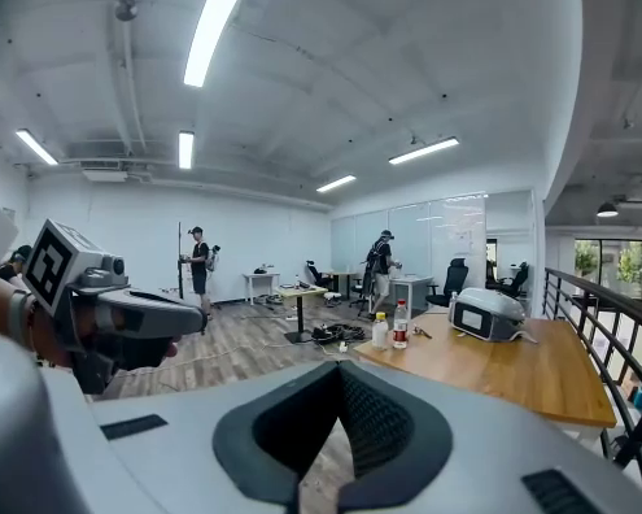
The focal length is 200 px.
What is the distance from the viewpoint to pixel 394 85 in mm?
2335

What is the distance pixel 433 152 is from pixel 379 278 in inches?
119.95

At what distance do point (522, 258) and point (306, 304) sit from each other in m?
6.07

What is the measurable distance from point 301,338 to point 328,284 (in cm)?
345.5

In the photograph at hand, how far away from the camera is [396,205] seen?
453.1cm

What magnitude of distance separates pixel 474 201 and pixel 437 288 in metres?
1.91

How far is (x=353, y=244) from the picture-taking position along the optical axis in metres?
5.66

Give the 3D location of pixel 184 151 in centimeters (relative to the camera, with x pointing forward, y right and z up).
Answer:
(264.9, -219.5, 167.9)

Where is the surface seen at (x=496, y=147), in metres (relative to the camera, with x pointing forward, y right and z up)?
(2.539, 3.161, 2.096)

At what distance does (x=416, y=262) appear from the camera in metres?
4.01

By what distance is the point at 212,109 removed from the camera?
284.9 cm

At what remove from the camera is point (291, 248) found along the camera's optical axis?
5.89 metres

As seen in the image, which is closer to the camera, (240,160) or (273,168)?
(240,160)

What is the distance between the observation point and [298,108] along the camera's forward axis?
303.9 cm

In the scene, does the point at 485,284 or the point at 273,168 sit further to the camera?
the point at 273,168

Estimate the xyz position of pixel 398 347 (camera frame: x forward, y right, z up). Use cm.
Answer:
(81.3, 35.6, -42.1)

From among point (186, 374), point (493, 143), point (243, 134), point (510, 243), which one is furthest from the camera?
point (510, 243)

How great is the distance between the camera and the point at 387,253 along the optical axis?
3300 millimetres

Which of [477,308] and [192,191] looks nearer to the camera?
[477,308]

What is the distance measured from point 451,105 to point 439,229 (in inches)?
93.26

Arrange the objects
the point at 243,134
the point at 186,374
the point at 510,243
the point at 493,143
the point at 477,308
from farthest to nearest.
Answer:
the point at 510,243
the point at 243,134
the point at 493,143
the point at 186,374
the point at 477,308

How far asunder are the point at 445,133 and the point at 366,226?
299.8 centimetres

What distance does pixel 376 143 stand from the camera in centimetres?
384.5
